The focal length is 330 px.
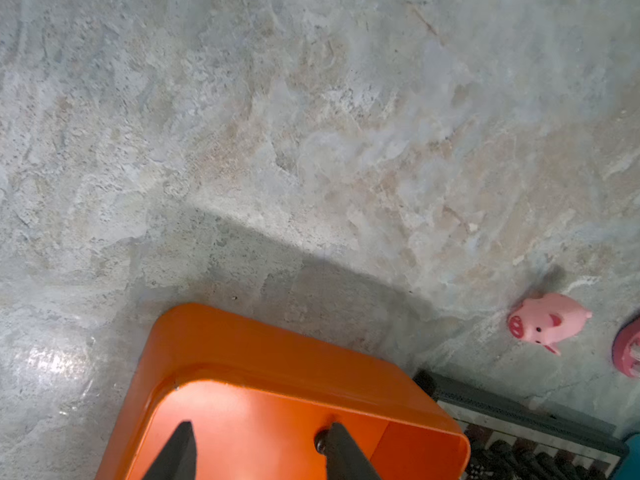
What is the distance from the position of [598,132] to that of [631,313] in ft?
0.582

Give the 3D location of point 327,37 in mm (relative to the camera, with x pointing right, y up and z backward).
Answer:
(2, 93, -170)

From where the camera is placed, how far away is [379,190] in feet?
0.676

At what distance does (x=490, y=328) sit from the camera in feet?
0.919

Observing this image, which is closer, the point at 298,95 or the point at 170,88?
the point at 170,88

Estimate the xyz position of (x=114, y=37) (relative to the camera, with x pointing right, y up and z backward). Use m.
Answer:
(-0.087, 0.080, -0.129)

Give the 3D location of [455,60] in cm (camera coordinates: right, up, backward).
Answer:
(7.3, 9.4, -20.6)

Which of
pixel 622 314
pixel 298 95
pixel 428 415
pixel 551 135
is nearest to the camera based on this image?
pixel 298 95

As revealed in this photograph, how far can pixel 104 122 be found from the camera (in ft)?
0.442

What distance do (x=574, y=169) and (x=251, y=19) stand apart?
0.242 metres

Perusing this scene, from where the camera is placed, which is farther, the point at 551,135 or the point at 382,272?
the point at 551,135

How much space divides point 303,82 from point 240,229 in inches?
3.02

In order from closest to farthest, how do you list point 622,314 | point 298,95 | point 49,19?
point 49,19 < point 298,95 < point 622,314

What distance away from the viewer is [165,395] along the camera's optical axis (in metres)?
0.117

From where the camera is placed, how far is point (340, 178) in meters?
0.193

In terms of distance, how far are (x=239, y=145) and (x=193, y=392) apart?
132mm

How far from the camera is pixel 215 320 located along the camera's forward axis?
0.543ft

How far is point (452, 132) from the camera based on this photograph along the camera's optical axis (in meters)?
0.218

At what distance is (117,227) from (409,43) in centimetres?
17.5

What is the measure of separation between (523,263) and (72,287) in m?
0.296

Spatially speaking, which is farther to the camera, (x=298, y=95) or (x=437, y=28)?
(x=437, y=28)

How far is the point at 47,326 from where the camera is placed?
143mm

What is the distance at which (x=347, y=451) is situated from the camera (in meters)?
0.082
